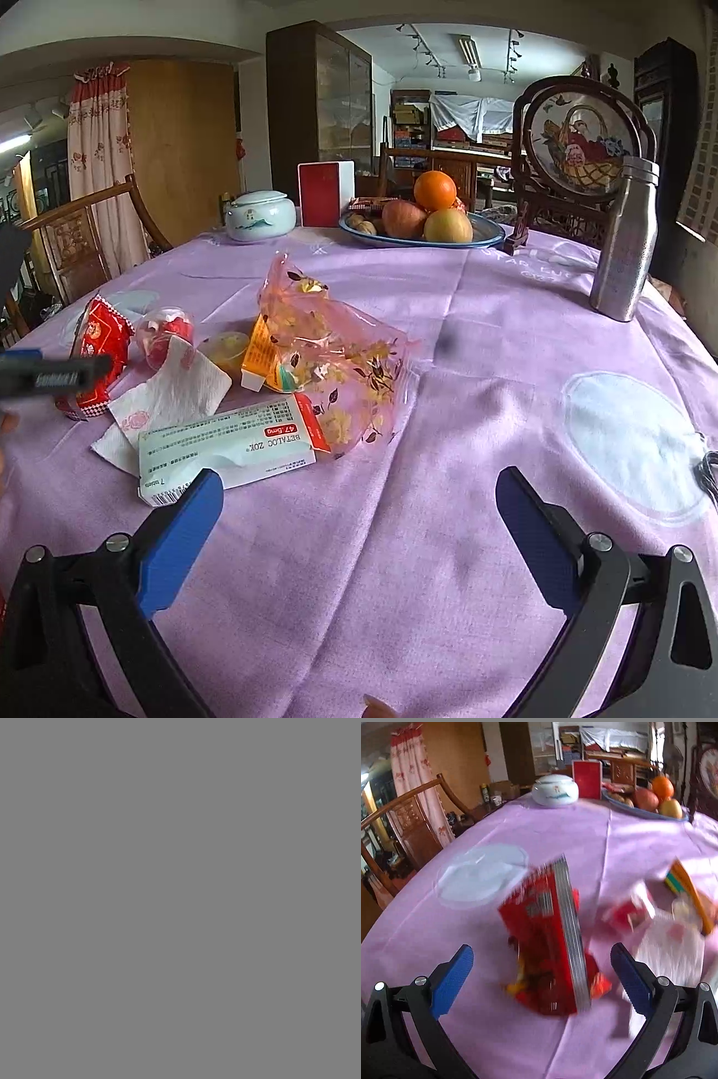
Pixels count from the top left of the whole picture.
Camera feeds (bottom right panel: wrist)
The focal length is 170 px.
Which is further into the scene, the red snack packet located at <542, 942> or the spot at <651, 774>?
the spot at <651, 774>

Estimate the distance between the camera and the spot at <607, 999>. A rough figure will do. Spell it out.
eleven centimetres

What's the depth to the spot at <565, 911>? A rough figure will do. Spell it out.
eleven centimetres

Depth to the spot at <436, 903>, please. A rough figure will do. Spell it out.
twenty-one centimetres

